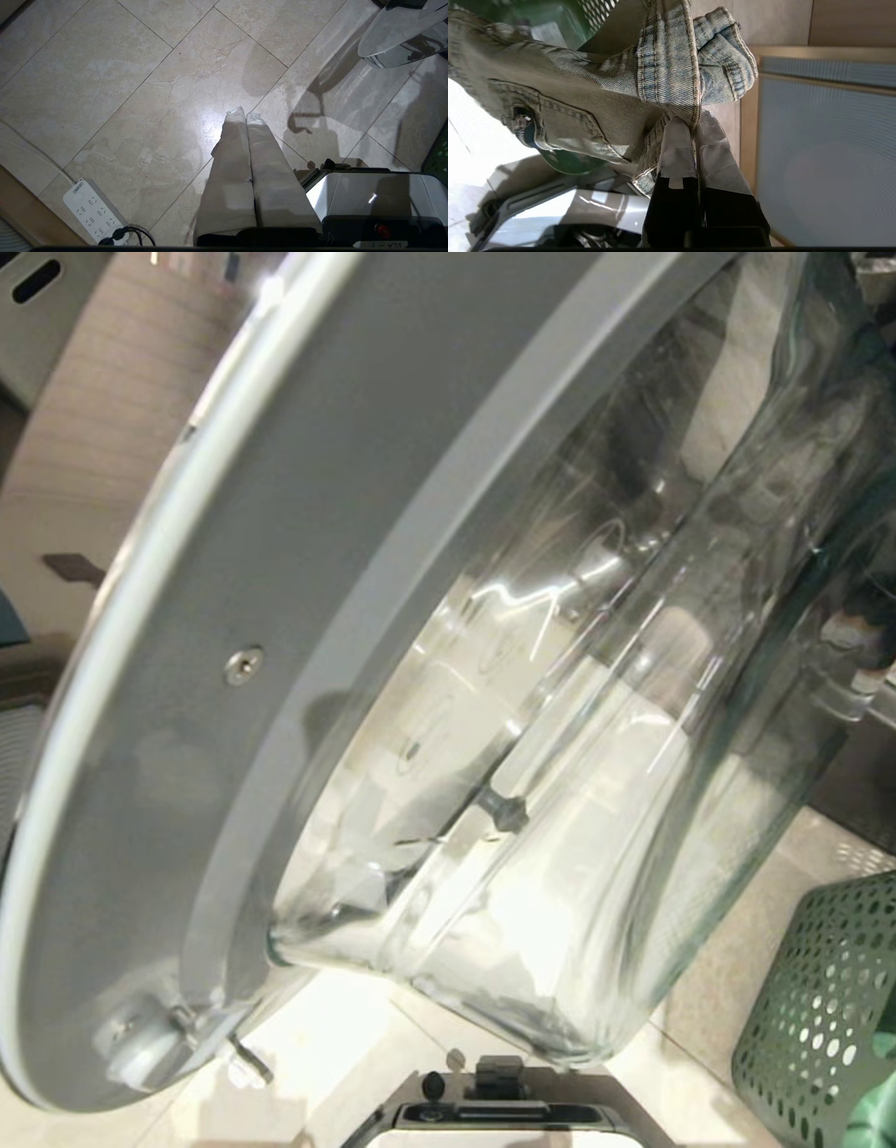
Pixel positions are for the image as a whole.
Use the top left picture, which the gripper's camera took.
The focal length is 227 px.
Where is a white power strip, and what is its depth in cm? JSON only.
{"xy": [93, 210], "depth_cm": 69.9}
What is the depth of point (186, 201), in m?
0.72
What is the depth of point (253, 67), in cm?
76.4
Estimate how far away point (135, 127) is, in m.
0.74
